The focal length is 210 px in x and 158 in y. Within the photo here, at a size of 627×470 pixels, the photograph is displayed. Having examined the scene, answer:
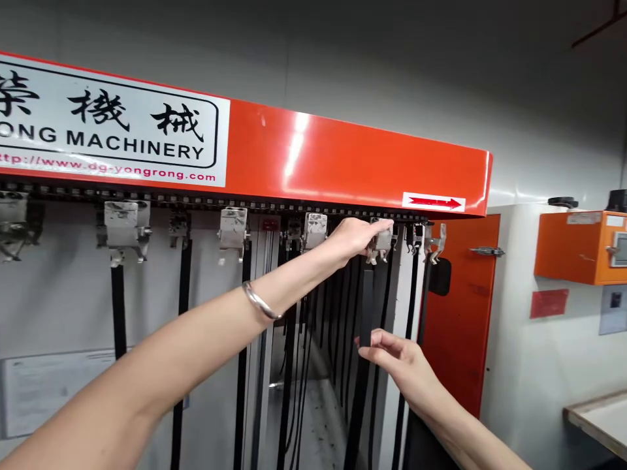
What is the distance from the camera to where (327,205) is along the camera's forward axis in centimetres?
31.3

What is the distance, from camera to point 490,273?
853 millimetres

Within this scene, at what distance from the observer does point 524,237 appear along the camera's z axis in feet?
2.456

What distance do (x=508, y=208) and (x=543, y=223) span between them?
0.448 ft

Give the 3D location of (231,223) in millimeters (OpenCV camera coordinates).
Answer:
(-94, -18, 255)

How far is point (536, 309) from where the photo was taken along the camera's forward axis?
0.749 m

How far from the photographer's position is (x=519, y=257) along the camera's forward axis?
756mm

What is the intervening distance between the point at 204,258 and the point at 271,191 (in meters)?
0.347

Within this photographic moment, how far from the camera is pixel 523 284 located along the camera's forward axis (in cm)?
75.2

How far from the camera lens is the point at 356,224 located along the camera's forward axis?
27.1 centimetres

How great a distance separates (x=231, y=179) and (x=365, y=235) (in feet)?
0.613

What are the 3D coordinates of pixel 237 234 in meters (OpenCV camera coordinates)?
(-0.088, -0.001, 0.260)

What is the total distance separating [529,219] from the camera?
0.745 m

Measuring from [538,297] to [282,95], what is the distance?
2083mm

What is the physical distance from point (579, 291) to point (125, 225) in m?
1.459

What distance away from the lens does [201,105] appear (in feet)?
0.832

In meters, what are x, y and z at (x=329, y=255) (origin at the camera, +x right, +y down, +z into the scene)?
(0.018, 0.029, 0.226)
